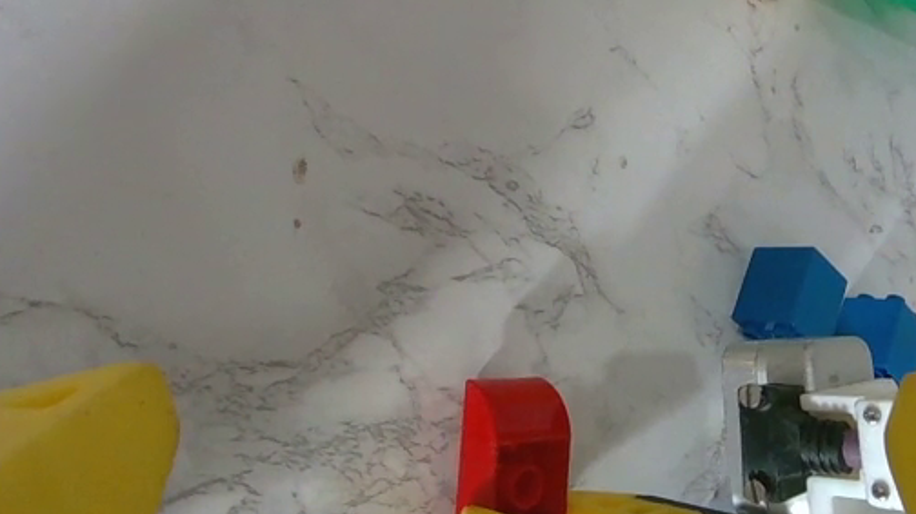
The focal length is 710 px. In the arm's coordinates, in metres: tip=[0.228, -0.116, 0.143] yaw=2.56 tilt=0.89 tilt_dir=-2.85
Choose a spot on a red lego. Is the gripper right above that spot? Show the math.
Red lego: pixel (517, 440)
Spot straight below the gripper: (238, 330)
Error right in the picture ≈ 0.077 m
Error up in the picture ≈ -0.035 m
Picture right, in the arm's axes = (cos(yaw), sin(yaw)) = (cos(2.56), sin(2.56)) = (-0.836, 0.549)
Picture up, in the arm's axes = (-sin(yaw), cos(yaw)) = (-0.549, -0.836)
Move = error right × picture right + error up × picture up = 0.077 × (-0.836, 0.549) + (-0.035) × (-0.549, -0.836) = (-0.045, 0.072) m
Target = tip + move = (0.228, -0.116) + (-0.045, 0.072) = (0.183, -0.044) m
Distance to move = √((-0.045)² + 0.072²) = 0.085 m
Lined up (within 0.02 m)? 0.085 ≥ 0.02, so no
